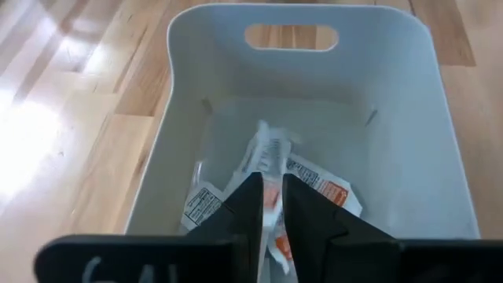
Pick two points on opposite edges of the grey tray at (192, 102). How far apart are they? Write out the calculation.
Physical span ≈ 13.9 cm
Edges: (163, 118), (451, 122)
Apparent span = √((451 − 163)² + (122 − 118)²) = 288 px
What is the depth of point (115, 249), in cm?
3.4
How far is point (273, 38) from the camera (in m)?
0.25
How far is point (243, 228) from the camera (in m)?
0.06
